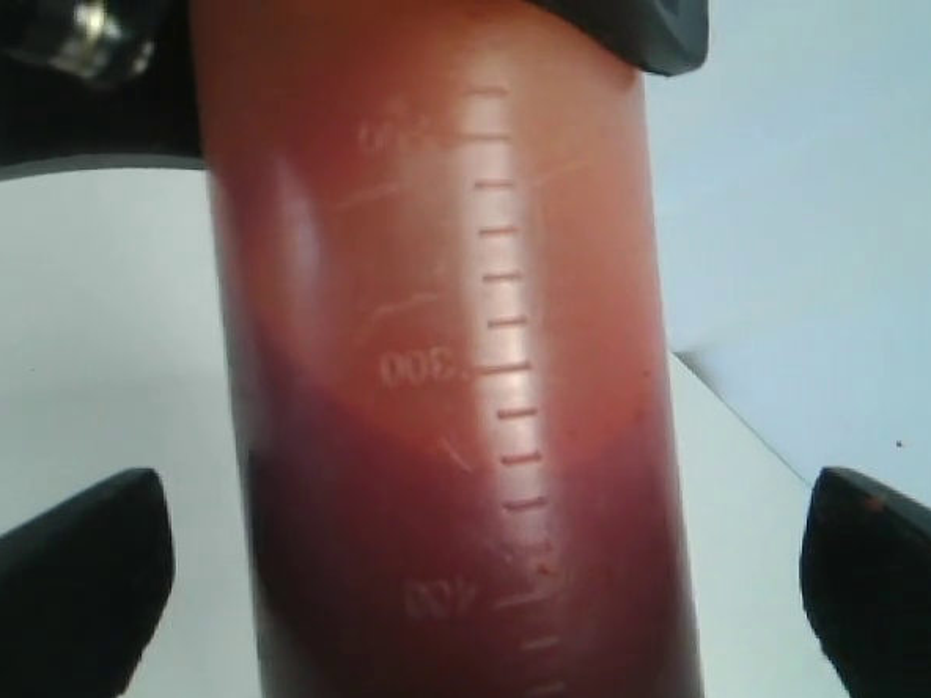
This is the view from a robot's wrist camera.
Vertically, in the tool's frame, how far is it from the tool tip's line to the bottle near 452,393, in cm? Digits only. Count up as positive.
4.2
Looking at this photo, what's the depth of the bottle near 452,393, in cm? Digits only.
7.8
